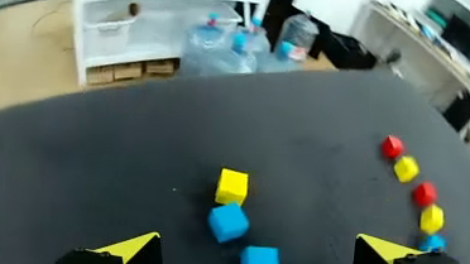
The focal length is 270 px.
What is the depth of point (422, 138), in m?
0.58
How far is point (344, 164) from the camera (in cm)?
41.9
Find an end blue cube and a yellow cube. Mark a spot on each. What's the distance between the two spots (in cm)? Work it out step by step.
End blue cube: at (431, 243), depth ≈ 31.8 cm
Yellow cube: at (233, 186), depth ≈ 29.4 cm
Difference in the image plane ≈ 30.9 cm
Depth difference = 31.8 - 29.4 = 2.4 cm
Straight-line distance = sqrt(difference in the image plane^2 + depth difference^2) = sqrt(30.9^2 + 2.4^2) = 31.0 cm
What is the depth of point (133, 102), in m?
0.37
